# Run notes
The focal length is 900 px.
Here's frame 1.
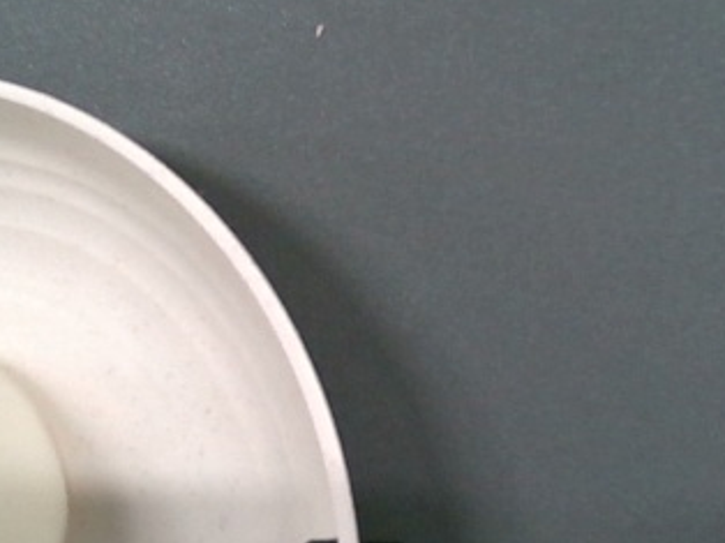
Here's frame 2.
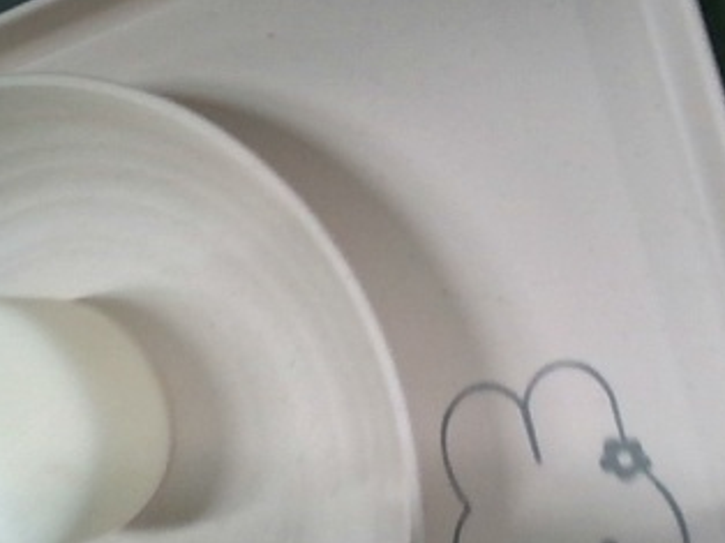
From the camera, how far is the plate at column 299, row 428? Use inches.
That's 8.5 inches.
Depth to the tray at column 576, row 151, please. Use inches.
Approximately 7.7 inches.
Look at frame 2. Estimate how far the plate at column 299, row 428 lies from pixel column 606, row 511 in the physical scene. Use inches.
That's roughly 2.9 inches.
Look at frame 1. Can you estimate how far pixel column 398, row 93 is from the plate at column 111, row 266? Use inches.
It comes to 2.6 inches.
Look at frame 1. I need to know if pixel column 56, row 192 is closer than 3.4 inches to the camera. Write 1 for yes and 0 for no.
0
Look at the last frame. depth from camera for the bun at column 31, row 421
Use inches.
Roughly 7.7 inches.
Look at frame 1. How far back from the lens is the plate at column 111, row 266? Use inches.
Maybe 6.9 inches.
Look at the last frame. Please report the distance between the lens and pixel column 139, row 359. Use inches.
I'd estimate 8.6 inches.
